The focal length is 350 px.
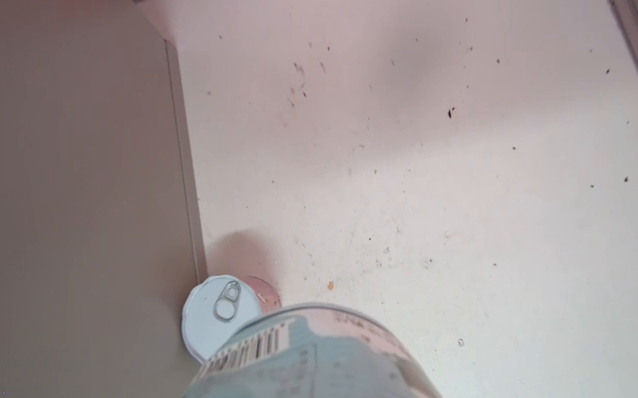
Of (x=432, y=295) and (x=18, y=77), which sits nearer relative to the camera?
(x=18, y=77)

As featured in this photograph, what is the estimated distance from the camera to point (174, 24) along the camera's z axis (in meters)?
0.45

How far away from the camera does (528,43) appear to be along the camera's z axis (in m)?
0.37

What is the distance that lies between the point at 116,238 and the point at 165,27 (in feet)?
0.99

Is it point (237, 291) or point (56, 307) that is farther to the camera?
point (237, 291)

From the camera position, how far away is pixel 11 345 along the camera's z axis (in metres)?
0.16

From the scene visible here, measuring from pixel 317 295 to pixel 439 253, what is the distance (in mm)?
123

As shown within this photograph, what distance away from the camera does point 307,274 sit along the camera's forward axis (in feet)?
1.15

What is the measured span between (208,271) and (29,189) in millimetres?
198

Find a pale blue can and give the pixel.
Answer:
(302,368)

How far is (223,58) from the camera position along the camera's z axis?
0.43 metres

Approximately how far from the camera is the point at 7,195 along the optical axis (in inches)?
7.05

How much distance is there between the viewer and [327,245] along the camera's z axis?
355mm

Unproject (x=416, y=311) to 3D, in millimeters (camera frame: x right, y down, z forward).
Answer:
(90, 101, 327)

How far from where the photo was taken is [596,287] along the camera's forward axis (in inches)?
12.16

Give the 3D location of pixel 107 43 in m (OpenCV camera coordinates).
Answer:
(-0.183, -0.124, 0.307)

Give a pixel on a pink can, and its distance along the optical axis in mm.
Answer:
(223, 319), 293 mm

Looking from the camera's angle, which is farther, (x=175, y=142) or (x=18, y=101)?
(x=175, y=142)

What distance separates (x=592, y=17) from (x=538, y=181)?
0.16 m
